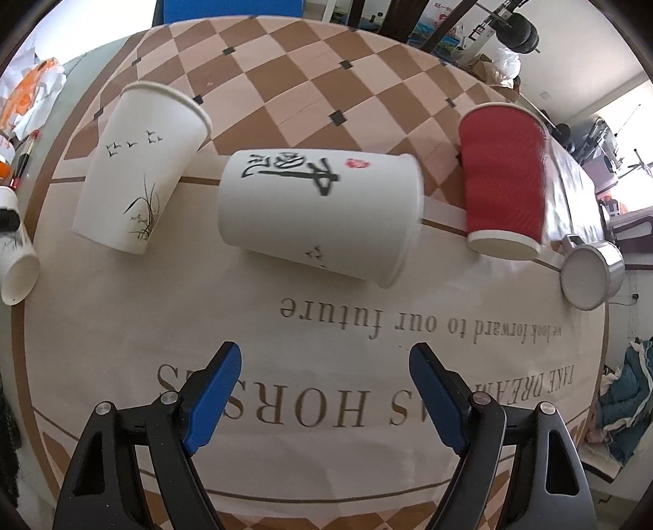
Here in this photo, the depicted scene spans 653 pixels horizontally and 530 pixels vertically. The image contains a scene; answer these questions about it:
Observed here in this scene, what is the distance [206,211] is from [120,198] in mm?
63

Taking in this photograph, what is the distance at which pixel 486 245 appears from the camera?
0.166 m

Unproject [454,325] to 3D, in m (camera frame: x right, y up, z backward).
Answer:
(0.100, -0.046, -0.177)

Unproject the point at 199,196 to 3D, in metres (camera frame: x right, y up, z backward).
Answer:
(-0.086, 0.048, -0.154)

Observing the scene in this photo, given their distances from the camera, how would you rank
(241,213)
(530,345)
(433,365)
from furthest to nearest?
(530,345) > (241,213) > (433,365)

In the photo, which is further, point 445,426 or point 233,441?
point 233,441

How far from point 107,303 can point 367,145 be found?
22.8cm

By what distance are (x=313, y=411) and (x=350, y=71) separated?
29.3 centimetres

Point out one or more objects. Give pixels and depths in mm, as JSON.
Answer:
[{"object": "calligraphy cup", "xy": [322, 216], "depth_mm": 106}, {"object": "red ribbed cup", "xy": [502, 179], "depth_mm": 141}, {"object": "grass-print cup", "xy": [140, 179], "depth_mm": 102}]

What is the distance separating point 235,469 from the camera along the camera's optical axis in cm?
12.9

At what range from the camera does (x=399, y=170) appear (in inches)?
4.14

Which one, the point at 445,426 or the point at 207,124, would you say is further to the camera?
the point at 207,124

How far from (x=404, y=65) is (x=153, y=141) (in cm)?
27.0

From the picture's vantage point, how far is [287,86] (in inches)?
7.13

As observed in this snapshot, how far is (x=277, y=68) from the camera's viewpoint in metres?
0.183

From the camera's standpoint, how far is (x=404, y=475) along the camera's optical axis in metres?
0.150

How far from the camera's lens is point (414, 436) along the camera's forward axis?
15.7 cm

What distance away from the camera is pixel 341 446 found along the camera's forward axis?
14.6 cm
